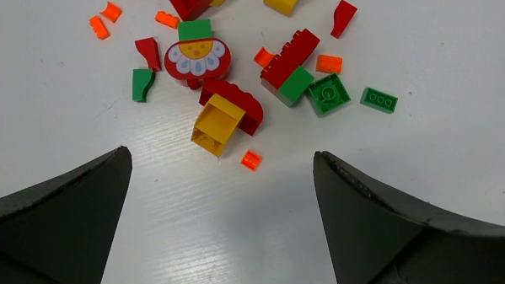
Input: If only the left half of the picture were blacked out, would the small green plastic brick located at 373,98 be mostly blacked out too?
A) no B) yes
Output: A
Input: Which side edge, right or left, could the small green plastic brick located at 373,98 reach only after the longer sideways trip?
A) left B) right
Output: A
